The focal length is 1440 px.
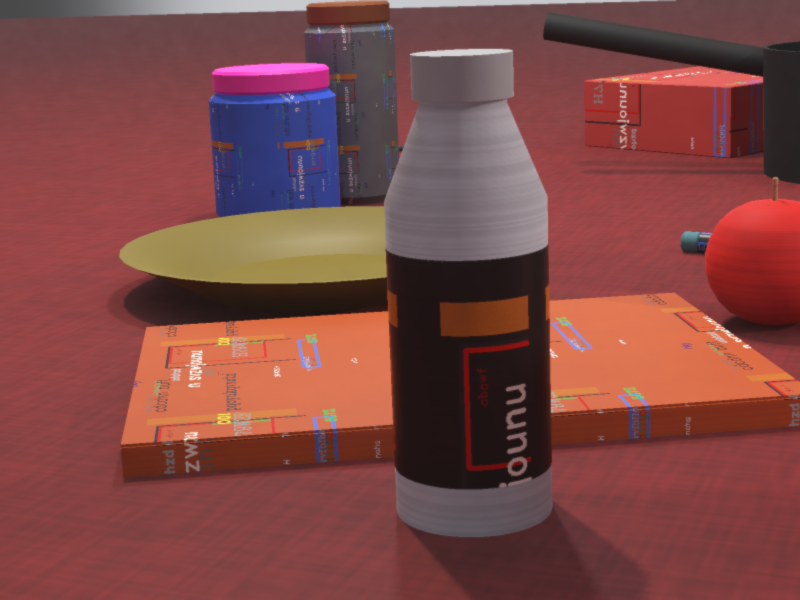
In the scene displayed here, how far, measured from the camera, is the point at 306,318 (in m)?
0.66

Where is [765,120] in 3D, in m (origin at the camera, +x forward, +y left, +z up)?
(1.084, -0.275, 0.135)

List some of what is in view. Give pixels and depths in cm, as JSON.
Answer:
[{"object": "book", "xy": [346, 391], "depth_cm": 54.0}, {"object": "jar", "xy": [273, 138], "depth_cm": 93.6}]

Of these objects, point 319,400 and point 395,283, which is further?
point 319,400

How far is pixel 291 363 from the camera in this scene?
58.1 centimetres

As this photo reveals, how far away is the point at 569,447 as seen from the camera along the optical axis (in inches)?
19.81

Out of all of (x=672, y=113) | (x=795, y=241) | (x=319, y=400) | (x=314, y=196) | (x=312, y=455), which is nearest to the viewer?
(x=312, y=455)

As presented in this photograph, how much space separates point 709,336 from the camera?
0.60 m

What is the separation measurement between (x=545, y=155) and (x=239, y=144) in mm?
388

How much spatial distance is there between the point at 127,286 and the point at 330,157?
21.8 cm

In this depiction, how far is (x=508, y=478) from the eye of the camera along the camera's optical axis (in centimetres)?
42.6

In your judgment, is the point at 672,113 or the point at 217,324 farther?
the point at 672,113

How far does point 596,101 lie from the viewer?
128.4cm

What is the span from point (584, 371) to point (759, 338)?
120 mm

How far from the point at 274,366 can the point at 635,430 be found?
0.15 meters

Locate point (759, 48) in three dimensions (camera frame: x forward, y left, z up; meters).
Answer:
(1.087, -0.271, 0.190)

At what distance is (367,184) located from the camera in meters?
1.03

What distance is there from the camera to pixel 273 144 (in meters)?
0.94
